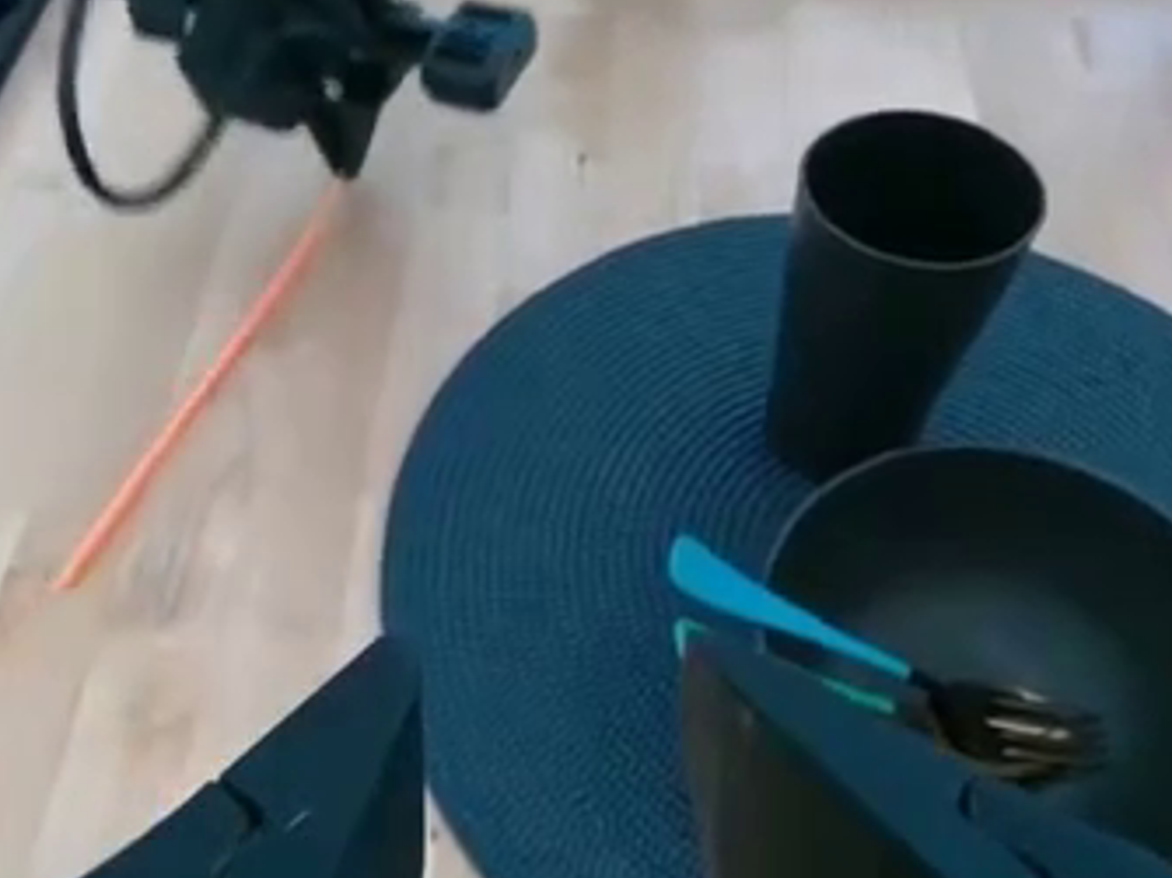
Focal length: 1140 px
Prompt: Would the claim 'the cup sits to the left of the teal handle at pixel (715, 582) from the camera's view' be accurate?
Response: no

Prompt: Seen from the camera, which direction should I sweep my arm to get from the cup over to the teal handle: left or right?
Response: left

